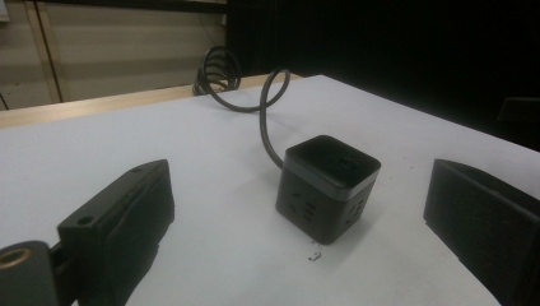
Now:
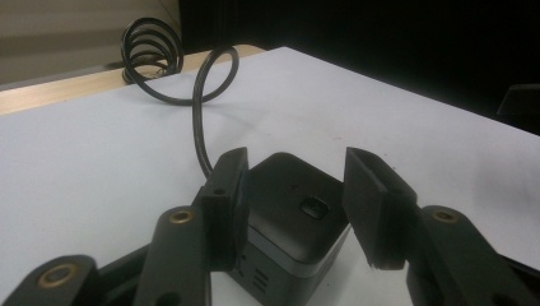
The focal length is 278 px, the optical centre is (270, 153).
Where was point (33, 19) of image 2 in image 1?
[107, 49]
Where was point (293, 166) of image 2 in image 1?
[333, 142]
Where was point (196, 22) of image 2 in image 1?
[238, 54]
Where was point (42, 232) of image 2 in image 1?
hidden
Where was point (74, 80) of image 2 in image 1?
[156, 92]
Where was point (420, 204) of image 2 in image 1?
hidden
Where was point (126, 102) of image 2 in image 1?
[200, 107]
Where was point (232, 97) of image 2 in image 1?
[279, 109]
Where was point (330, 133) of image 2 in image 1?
[359, 139]
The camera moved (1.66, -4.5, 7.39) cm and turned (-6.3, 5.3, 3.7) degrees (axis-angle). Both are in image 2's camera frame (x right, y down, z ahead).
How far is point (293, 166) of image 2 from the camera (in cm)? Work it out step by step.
Same point in image 1: (333, 142)
Lens distortion: small
With the camera's turn undone = (333, 142) rotated by (6.3, -5.3, -3.7) degrees = (305, 108)
Shift in y = 108 − 166 = -58 px
Pixels from centre = 108 − 153 = -45 px
Depth = (focal length × move down − pixels from centre × move ahead) / shift = (278 × (-4.5) − (-45) × 7.39) / (-58) = (-1251 − (-332.55)) / (-58) = -918.45 / (-58) = 15.8 cm
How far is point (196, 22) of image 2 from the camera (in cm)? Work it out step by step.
Same point in image 1: (238, 54)
Lens distortion: small
With the camera's turn undone = (238, 54) rotated by (6.3, -5.3, -3.7) degrees = (202, 19)
Shift in x = 202 − 196 = 6 px, too small to triangulate
Estimated depth ≈ 154.4 cm
